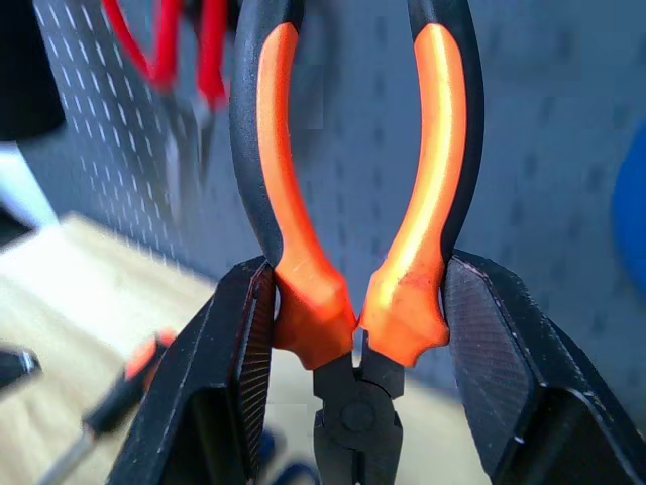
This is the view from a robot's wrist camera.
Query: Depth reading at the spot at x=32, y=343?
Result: 36.6cm
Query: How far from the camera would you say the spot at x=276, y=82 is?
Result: 8.3cm
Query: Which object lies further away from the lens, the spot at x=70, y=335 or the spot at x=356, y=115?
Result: The spot at x=70, y=335
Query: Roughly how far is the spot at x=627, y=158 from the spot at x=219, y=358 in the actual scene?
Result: 18.3cm
